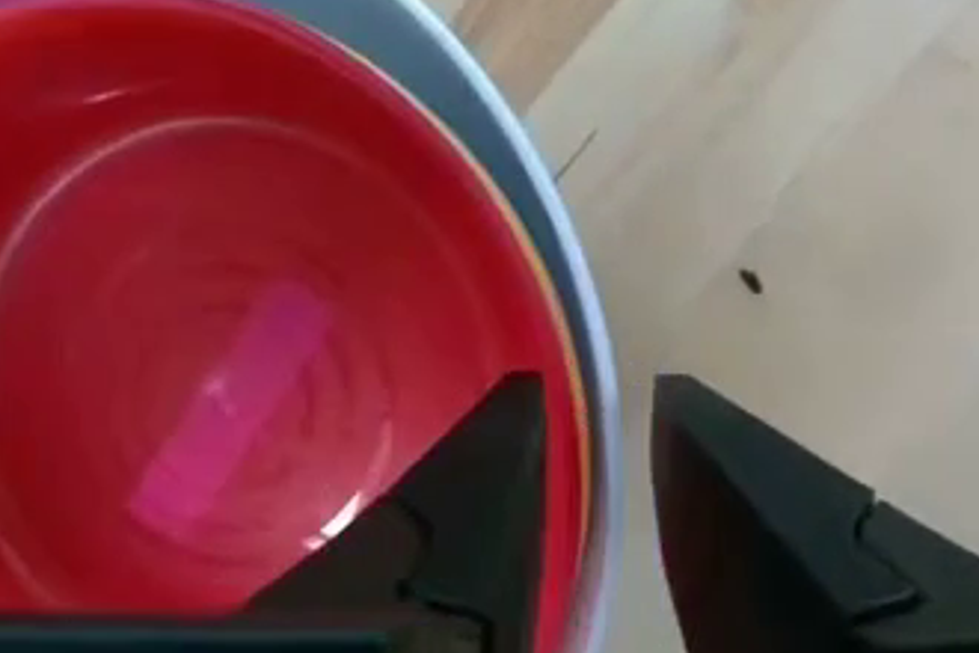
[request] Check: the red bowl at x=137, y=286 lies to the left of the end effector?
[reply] yes
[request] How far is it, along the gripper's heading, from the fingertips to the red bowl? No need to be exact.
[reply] approximately 2 in
